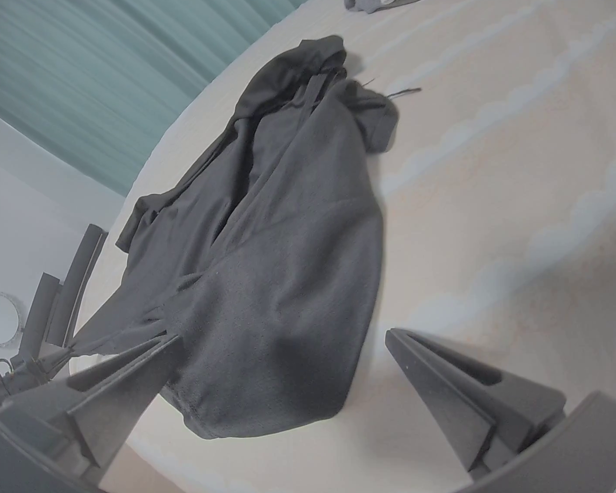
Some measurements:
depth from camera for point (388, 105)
About 138 mm.
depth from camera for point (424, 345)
About 79 mm.
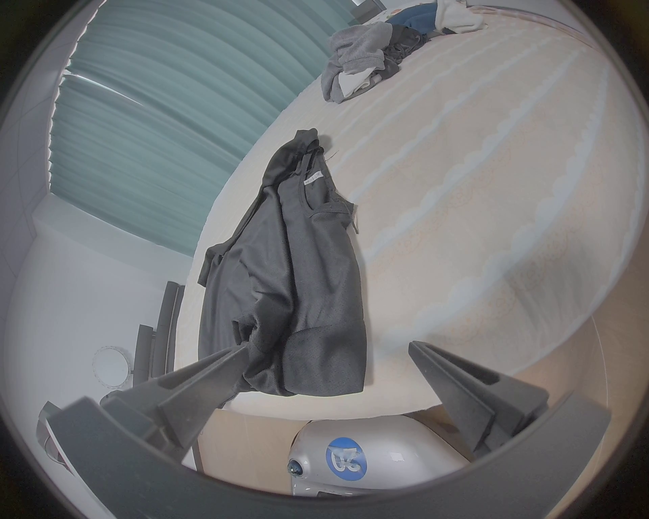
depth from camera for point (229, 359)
About 71 mm.
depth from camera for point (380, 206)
About 161 mm.
